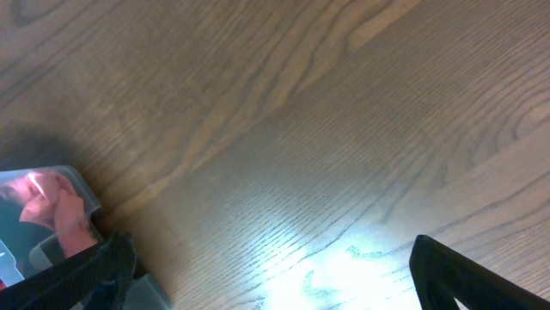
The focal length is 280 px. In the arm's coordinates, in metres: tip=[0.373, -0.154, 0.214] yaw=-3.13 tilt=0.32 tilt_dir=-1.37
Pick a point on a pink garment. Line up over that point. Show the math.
Pink garment: at (40, 190)
Spot straight below the gripper: (285, 162)
Error right in the image ≈ -0.251 m
Error up in the image ≈ -0.027 m
Image right, in the arm's axes = (cos(yaw), sin(yaw)) = (cos(-3.13), sin(-3.13)) = (-1.000, -0.012)
Image up, in the arm's axes = (-sin(yaw), cos(yaw)) = (0.012, -1.000)
Move = error right · image right + error up · image up = -0.251 · (-1.000, -0.012) + (-0.027) · (0.012, -1.000) = (0.251, 0.030) m
Goal = tip + move = (0.373, -0.154) + (0.251, 0.030) = (0.624, -0.124) m
Distance to move = √(0.251² + 0.030²) = 0.253 m
Lined up already (within 0.02 m)? 0.253 ≥ 0.02, so no
